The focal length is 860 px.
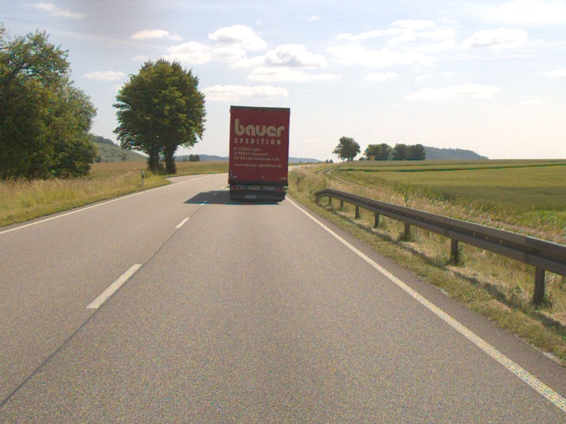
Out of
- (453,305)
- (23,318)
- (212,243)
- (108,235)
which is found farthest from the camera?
(108,235)

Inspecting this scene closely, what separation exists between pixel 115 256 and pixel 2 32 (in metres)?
33.4

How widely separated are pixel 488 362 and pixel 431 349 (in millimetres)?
529

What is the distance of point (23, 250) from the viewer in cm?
1540

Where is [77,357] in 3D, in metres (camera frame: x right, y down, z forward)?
(-1.65, 1.12, 6.92)

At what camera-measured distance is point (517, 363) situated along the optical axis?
6891 mm

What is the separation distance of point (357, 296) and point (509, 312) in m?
1.92

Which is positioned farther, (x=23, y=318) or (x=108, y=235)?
(x=108, y=235)

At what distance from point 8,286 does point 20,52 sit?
125 feet

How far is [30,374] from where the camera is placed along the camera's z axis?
251 inches

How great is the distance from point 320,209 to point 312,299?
20.6 m

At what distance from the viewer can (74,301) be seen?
971 cm

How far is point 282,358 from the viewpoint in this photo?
6995 millimetres

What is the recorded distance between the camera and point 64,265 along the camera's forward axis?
43.3 ft

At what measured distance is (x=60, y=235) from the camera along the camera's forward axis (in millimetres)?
18617

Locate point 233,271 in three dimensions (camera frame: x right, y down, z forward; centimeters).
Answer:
(-72, 84, 1262)

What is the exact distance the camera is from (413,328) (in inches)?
331

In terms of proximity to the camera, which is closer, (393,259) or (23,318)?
(23,318)

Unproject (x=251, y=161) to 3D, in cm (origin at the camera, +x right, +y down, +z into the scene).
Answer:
(-134, -203, 3567)

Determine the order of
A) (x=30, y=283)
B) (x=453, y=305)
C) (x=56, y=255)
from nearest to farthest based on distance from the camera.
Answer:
(x=453, y=305) < (x=30, y=283) < (x=56, y=255)

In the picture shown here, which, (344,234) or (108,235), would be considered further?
(344,234)

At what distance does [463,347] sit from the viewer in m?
7.55

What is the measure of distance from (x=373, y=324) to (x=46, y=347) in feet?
10.4
